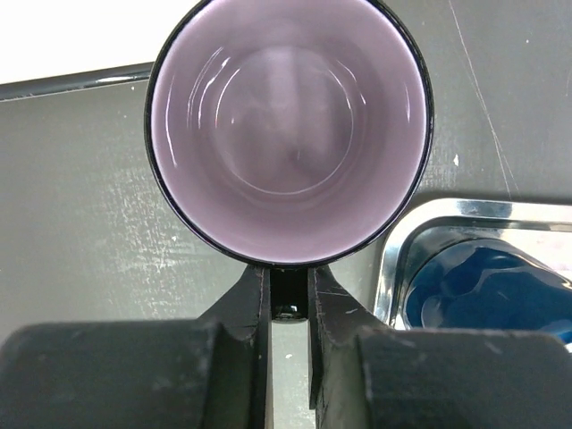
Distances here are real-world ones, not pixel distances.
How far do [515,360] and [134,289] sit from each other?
21.5 cm

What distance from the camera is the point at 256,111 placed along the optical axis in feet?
0.474

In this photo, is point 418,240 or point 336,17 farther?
point 418,240

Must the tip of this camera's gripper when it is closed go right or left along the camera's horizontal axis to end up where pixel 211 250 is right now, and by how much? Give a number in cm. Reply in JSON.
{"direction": "left", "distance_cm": 4.8}

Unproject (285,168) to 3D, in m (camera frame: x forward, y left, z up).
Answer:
(0.149, 0.002, 0.020)

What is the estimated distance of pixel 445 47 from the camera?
18.1 centimetres

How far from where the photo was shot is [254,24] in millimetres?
115

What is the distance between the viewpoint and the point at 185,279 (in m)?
0.210

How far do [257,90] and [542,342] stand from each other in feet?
0.430

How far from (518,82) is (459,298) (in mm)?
122

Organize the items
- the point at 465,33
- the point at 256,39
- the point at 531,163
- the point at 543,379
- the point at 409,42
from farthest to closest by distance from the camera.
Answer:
the point at 531,163 > the point at 465,33 > the point at 256,39 > the point at 409,42 > the point at 543,379

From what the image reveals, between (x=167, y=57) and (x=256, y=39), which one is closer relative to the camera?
(x=167, y=57)

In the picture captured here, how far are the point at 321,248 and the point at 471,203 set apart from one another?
0.415 ft

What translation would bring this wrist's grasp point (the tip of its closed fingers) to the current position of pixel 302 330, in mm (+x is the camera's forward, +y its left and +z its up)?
(74, -7, -55)

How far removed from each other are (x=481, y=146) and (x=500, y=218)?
45 mm

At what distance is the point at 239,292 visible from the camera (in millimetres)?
98

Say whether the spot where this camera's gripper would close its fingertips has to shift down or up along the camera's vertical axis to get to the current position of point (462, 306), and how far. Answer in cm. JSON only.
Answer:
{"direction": "down", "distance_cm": 2.3}

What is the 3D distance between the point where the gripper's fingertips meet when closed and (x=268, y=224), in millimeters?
26

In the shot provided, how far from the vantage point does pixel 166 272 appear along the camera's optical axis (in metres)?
0.208

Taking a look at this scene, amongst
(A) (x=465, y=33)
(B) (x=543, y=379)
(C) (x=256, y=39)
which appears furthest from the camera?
(A) (x=465, y=33)

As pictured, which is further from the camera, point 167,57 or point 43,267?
point 43,267

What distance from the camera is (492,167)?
20.0cm

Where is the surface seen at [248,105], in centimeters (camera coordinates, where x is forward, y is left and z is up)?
(14.3, 1.7, 4.5)

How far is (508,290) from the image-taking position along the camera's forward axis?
0.495 feet

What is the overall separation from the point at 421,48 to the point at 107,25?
157 mm

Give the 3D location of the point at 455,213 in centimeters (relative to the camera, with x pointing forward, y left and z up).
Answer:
(20.0, -9.5, 0.1)

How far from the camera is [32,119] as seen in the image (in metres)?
0.181
